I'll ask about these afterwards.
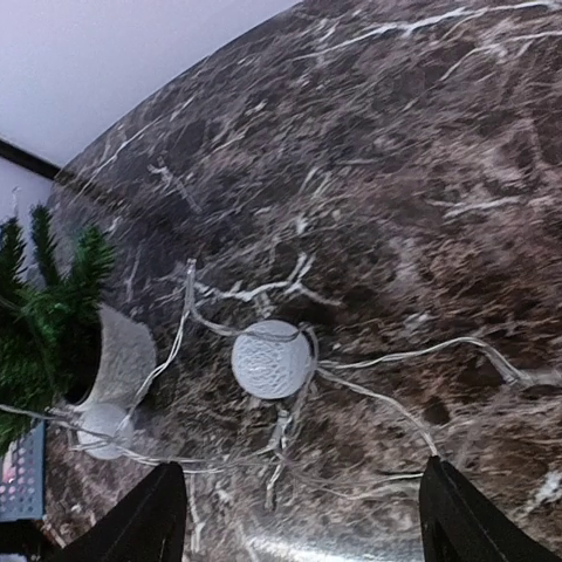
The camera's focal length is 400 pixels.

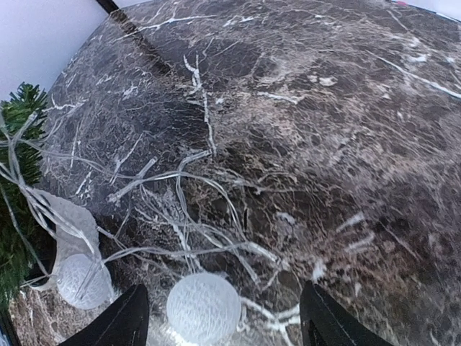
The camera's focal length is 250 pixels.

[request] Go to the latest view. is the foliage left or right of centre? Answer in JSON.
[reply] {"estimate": "left"}
